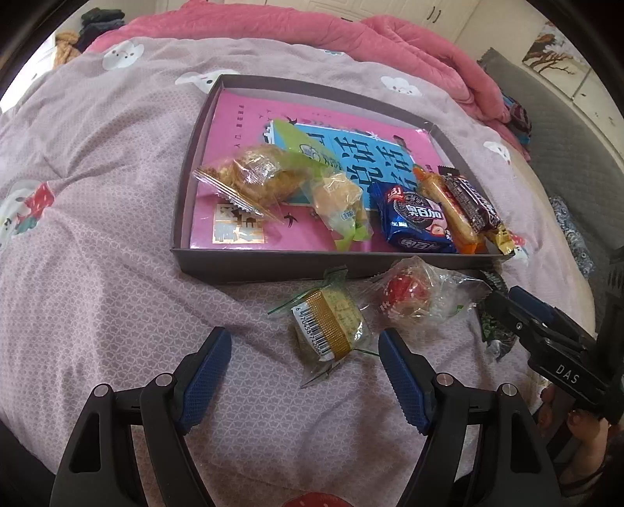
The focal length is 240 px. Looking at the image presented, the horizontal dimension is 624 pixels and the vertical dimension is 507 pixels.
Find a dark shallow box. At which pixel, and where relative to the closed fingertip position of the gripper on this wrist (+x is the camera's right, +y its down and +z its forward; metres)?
(249, 264), offset (-0.028, -0.036, -0.017)

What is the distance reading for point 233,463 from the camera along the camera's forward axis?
86 millimetres

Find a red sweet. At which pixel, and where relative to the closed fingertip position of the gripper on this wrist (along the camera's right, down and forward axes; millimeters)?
(405, 298), offset (53, -18, -9)

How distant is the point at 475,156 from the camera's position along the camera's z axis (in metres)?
0.302

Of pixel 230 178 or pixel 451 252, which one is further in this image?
pixel 451 252

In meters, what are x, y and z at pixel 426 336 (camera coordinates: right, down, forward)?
(0.083, 0.048, 0.148)

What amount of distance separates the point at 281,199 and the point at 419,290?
10.0cm

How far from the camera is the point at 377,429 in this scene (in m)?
0.111

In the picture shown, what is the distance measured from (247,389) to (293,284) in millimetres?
62

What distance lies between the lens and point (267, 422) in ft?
0.330

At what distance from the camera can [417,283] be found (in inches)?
4.82

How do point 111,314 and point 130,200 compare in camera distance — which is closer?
point 111,314

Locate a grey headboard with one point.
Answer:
[565, 124]

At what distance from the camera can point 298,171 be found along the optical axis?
0.135m

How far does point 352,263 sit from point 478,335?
13.8 cm

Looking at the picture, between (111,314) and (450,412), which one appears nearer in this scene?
(450,412)

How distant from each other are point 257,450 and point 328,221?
136 mm

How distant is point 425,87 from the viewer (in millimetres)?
379

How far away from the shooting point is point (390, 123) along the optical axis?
270 millimetres

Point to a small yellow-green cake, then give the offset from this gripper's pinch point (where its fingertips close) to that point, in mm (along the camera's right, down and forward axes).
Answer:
[330,326], offset (11, -6, -18)

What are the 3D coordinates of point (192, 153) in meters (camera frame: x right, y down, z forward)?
(-0.075, -0.075, 0.132)
